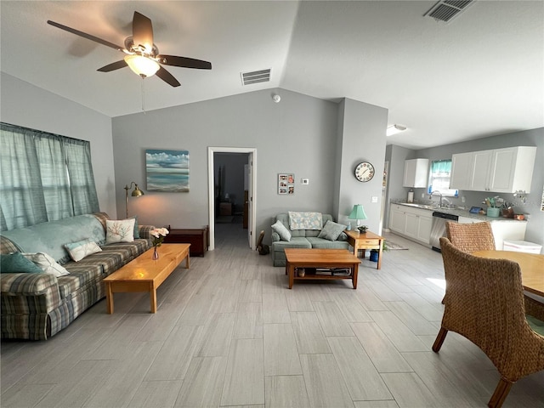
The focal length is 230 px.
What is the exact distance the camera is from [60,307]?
2.20 metres

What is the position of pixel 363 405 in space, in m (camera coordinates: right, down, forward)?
(0.62, 1.36, 1.56)

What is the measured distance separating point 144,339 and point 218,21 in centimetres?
325

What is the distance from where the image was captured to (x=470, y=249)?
2.66m

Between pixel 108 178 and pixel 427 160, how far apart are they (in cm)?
756

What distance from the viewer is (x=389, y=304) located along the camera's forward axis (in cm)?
286

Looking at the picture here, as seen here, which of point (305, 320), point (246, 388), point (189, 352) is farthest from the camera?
point (305, 320)

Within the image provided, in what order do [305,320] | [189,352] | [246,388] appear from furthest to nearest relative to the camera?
1. [305,320]
2. [189,352]
3. [246,388]

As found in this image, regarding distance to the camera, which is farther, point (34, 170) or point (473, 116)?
point (473, 116)

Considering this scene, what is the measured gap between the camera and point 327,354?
6.61ft

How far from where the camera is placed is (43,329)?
2066mm

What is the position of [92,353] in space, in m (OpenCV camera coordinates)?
(-1.56, 1.29, 2.00)

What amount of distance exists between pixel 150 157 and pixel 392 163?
20.5 feet

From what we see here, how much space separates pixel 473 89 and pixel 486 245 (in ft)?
6.93

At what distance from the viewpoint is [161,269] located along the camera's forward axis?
9.12 ft

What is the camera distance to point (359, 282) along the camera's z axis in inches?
137

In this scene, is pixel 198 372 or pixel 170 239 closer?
pixel 198 372

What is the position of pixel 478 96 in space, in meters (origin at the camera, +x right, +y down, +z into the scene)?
(2.95, -1.53, 3.28)

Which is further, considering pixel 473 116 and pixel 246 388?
pixel 473 116

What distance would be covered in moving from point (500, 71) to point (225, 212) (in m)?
7.77

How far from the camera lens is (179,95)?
13.5 feet

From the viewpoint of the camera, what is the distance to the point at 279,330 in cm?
233

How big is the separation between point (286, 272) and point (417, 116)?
381 cm
